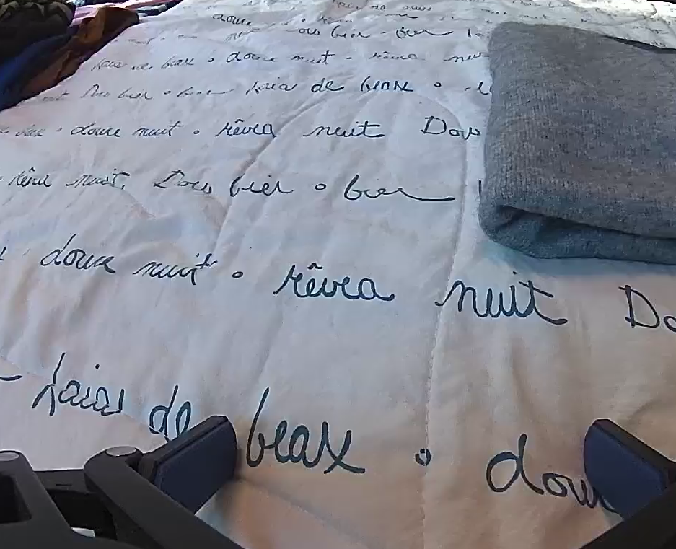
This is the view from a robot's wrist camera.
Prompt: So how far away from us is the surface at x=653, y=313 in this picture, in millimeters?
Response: 164

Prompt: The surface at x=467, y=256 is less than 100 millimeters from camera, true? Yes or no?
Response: no

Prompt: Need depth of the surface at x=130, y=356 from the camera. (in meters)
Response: 0.180

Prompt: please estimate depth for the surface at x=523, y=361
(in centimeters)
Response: 15.8

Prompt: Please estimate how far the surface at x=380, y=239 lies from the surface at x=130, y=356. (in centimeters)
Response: 10.6

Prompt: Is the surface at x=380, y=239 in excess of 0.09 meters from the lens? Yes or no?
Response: yes

